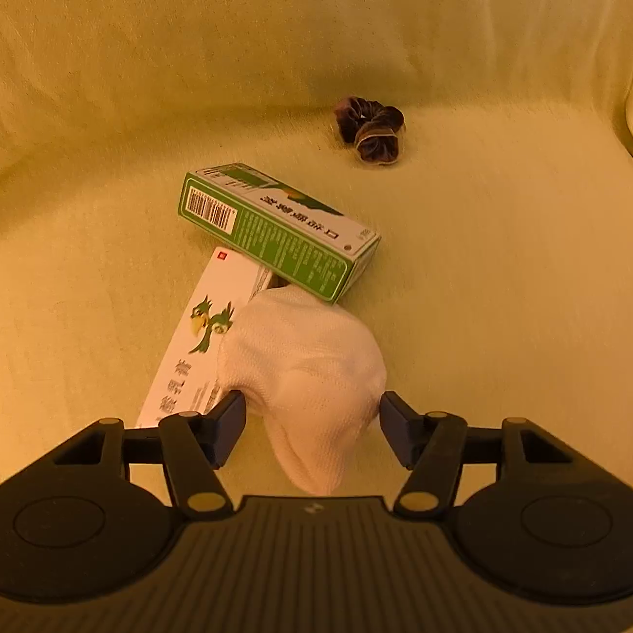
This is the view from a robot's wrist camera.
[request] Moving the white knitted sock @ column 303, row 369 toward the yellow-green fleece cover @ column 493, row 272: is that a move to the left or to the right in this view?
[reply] Right.
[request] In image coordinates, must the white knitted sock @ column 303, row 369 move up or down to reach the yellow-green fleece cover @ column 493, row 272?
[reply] Up.
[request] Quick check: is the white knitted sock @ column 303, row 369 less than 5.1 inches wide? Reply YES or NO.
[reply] YES.
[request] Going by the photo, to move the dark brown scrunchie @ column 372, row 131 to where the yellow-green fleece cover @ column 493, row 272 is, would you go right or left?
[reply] Right.
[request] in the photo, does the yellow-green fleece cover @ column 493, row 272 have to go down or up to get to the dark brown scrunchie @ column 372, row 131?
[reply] Up.
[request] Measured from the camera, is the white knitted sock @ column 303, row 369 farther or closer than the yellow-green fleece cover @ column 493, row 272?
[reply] Closer.
